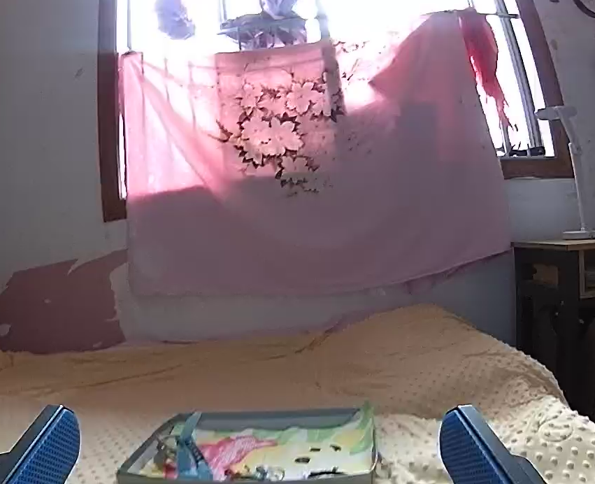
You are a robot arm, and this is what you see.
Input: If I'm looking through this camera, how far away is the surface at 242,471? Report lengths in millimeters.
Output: 543
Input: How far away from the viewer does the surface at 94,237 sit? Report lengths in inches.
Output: 59.4
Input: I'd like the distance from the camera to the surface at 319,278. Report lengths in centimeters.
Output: 141.3
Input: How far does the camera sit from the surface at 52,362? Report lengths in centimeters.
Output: 132.0
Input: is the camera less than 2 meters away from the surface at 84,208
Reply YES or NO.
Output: YES.
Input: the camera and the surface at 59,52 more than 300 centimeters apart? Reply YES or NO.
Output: NO.
